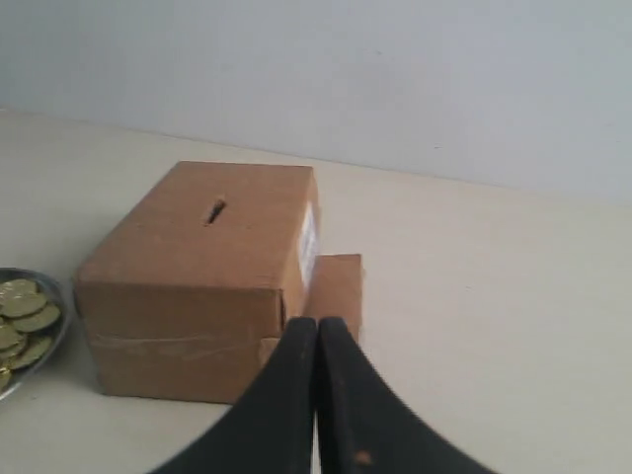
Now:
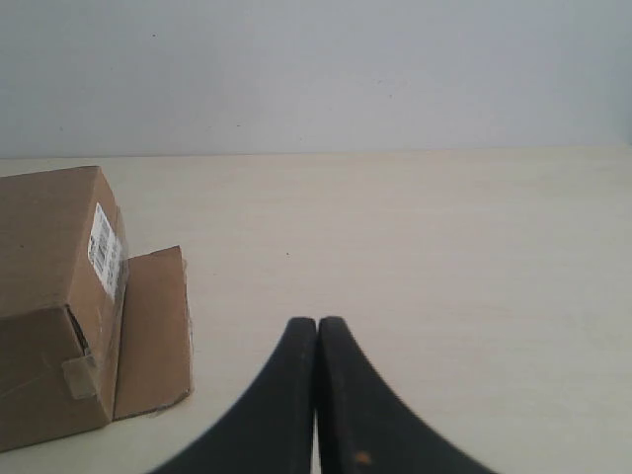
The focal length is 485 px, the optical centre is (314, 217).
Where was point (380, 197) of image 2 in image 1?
[581, 253]
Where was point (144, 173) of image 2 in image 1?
[336, 178]
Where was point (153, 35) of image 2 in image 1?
[375, 52]
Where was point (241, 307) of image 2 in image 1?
[413, 330]
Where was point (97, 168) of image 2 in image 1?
[311, 169]
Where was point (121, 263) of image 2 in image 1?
[315, 259]
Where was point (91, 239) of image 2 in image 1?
[301, 233]
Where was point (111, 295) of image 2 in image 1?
[306, 287]
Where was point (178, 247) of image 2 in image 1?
[359, 255]
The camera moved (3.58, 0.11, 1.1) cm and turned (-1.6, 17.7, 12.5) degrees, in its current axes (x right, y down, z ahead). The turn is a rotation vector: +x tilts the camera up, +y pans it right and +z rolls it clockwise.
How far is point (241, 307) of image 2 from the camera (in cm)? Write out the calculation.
Same point in image 1: (413, 330)
Lens distortion: small
Corrected for the turn = (413, 330) rotated by (1.6, -17.7, -12.5) degrees = (283, 306)
Shift in x = 283 - 241 = 42 px
Pixels from centre = 283 - 314 = -31 px
Depth = (focal length * move right - pixels from centre * move ahead) / shift = (485 * 3.58 - (-31) * 1.1) / 42 = (1736.3 - (-34.1)) / 42 = 1770.4 / 42 = 42.2 cm
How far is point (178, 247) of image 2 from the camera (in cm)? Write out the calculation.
Same point in image 1: (359, 255)
Lens distortion: small
Corrected for the turn = (359, 255) rotated by (1.6, -17.7, -12.5) degrees = (215, 248)
Shift in x = 215 - 178 = 37 px
Pixels from centre = 215 - 314 = -99 px
Depth = (focal length * move right - pixels from centre * move ahead) / shift = (485 * 3.58 - (-99) * 1.1) / 37 = (1736.3 - (-108.9)) / 37 = 1845.2 / 37 = 49.9 cm
